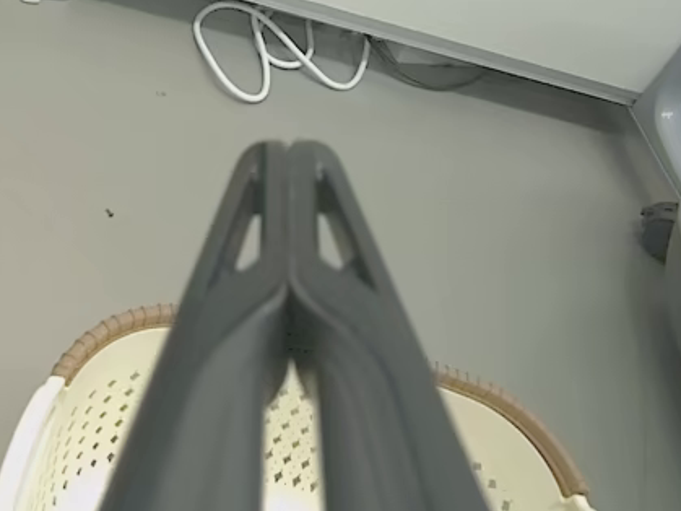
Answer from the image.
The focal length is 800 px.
estimated depth of pixel 675,132	91 cm.
pixel 364,148 depth	80 cm.
pixel 278,41 or pixel 2,191 nearer camera	Pixel 2,191.
pixel 468,215 distance to camera	80 cm.
camera-to-pixel 169,124 distance	73 cm.
